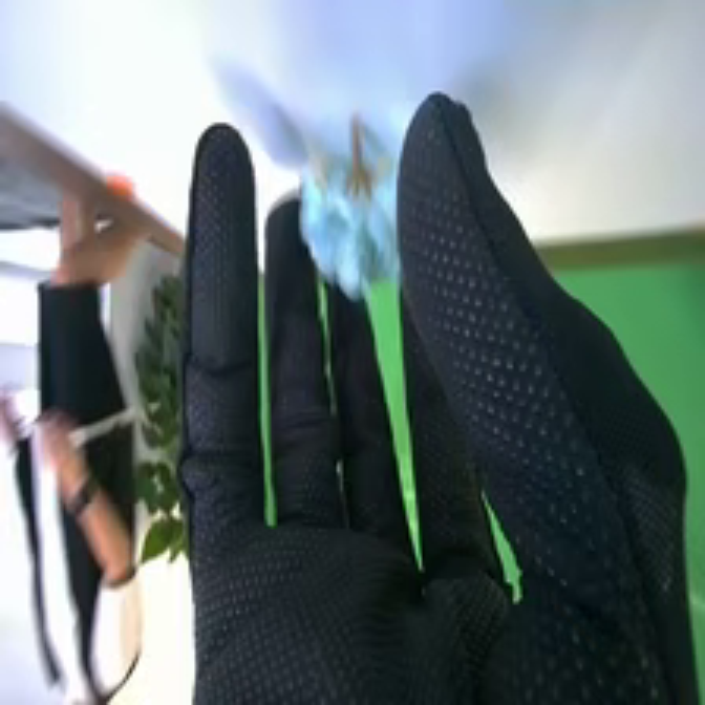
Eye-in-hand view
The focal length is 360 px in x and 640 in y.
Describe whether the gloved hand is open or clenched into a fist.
The gloved hand is open, with its fingers extended.

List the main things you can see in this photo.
black glove, blurry pale blue object, green leaves, green surface, person's arms

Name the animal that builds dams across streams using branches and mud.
the beaver

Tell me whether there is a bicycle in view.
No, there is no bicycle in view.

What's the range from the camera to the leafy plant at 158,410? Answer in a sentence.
Looking through the camera, the leafy plant at 158,410 is about 2.50 meters away.

